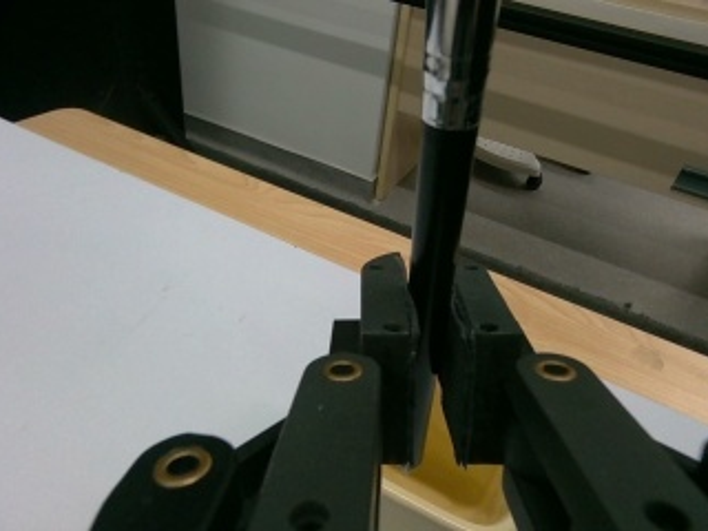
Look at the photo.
- measured depth of the thin black stick at (445,167): 7.2 cm
- estimated 3D distance, the point at (649,244) to the point at (536,82): 79.6 cm
- the thin black stick at (445,167) distance from the point at (136,113): 157.3 cm
- camera-to-point at (496,233) distance: 156.4 cm
- viewer distance to the point at (649,244): 160.4 cm
- the point at (67,366) camera range: 29.6 cm
- depth order the point at (436,36) vs the point at (136,113) - farther: the point at (136,113)
- the point at (169,328) distance from viewpoint: 32.6 cm
